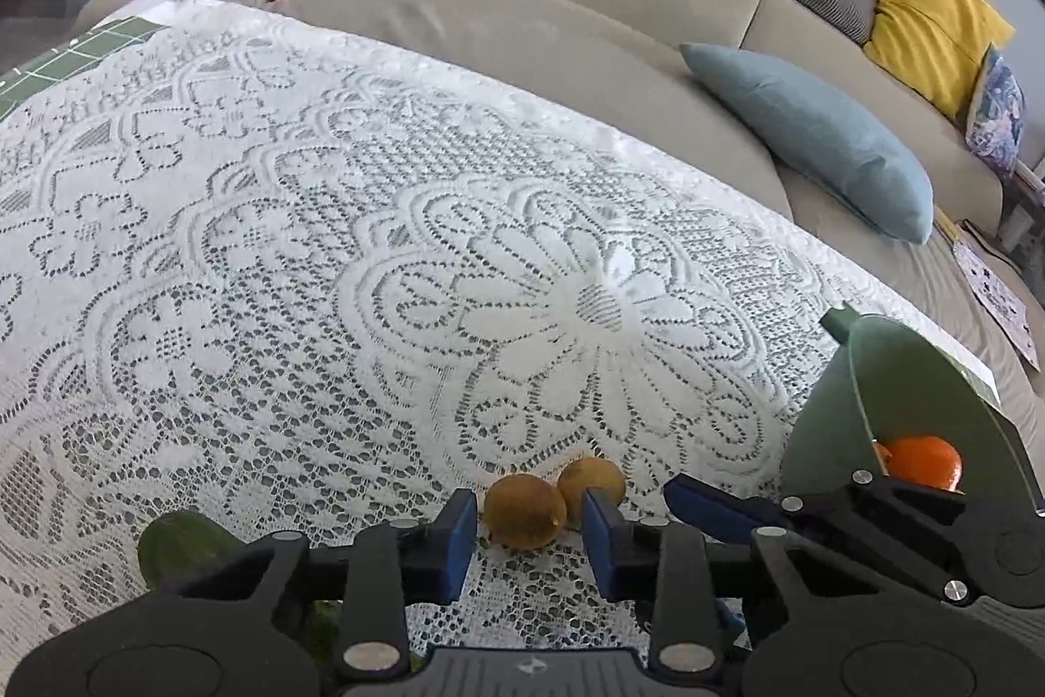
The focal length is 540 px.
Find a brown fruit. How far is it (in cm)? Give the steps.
Position in the image: (522, 504)
Edges: (520, 549), (528, 474)
Apparent size = sqrt((528 - 520)^2 + (549 - 474)^2) = 75 px
True size ≈ 2.6 cm
Depth = focal length * true size / apparent size = 540 * 2.6 / 75 = 18.7 cm
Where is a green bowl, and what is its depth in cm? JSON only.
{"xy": [886, 387], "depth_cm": 27.3}
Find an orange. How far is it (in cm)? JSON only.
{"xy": [922, 459], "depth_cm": 20.7}
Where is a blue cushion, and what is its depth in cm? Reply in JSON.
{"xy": [814, 127], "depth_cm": 61.8}
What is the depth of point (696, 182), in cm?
47.2
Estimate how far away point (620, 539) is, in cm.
10.6
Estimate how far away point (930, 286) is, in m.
0.65
